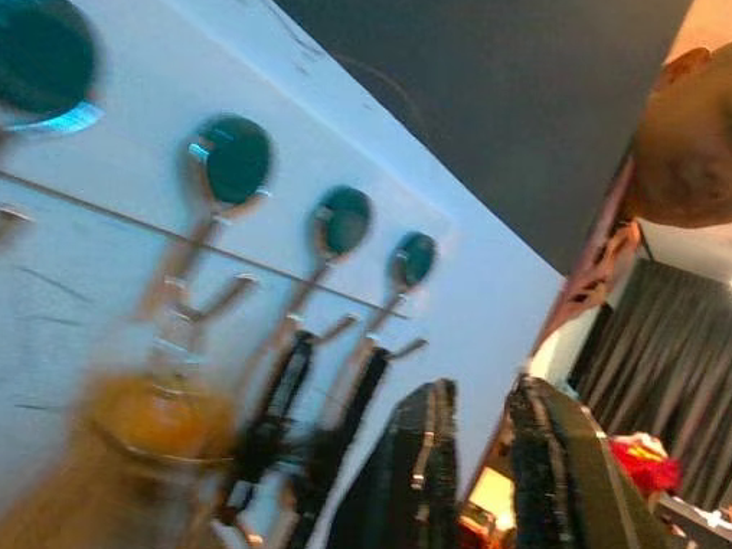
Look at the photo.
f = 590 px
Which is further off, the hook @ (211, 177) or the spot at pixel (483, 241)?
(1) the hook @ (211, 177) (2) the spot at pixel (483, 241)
(2)
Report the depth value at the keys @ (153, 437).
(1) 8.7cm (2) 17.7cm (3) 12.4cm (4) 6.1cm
(3)
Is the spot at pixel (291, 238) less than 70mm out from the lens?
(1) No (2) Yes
(1)
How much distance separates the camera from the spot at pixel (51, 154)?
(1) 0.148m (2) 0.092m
(2)
